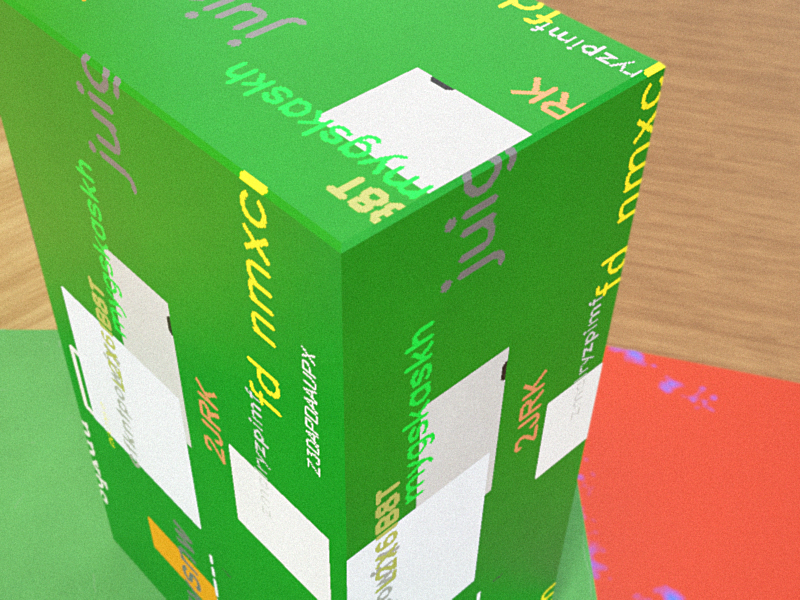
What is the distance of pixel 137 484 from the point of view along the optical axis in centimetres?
25.6

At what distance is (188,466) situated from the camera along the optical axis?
22.1cm

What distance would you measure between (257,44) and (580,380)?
8.8 cm

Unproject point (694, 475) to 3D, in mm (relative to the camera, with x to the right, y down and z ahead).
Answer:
(166, 99, 628)

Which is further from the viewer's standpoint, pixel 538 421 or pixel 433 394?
pixel 538 421

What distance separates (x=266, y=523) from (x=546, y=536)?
0.071 meters

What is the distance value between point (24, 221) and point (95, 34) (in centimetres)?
24.8

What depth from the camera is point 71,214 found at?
0.203m

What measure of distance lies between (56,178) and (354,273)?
84mm

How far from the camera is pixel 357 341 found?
14.9 cm

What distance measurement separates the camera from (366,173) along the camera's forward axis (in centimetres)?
14.7

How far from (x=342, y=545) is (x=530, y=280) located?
0.172ft

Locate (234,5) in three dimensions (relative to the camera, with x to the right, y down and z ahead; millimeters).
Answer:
(-26, -47, 178)

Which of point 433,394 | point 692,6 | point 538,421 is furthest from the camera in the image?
point 692,6

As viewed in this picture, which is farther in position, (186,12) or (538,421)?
(538,421)

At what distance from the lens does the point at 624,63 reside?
16.8 centimetres

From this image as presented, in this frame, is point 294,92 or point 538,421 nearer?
point 294,92

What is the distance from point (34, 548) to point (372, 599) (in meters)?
0.138

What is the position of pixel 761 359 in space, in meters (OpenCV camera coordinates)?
(0.546, 0.090, 1.680)

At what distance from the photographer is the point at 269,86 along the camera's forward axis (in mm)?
161

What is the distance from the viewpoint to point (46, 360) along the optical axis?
34.8cm

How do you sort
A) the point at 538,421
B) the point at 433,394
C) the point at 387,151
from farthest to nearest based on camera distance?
the point at 538,421 → the point at 433,394 → the point at 387,151

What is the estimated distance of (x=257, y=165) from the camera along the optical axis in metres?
0.147
